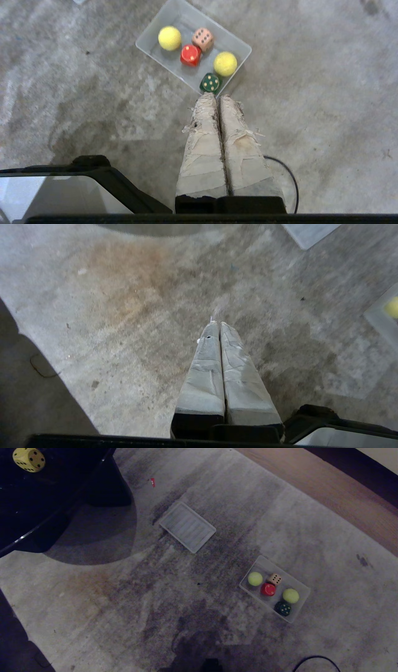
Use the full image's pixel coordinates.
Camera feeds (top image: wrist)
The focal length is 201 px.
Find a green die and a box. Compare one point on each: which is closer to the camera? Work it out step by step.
Green die: pixel (211, 83), depth ≈ 53.5 cm
Box: pixel (177, 15), depth ≈ 60.9 cm
Comparison: 53.5 < 60.9
Closer: green die
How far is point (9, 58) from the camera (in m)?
0.635
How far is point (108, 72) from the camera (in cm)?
61.1
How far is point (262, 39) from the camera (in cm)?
58.8
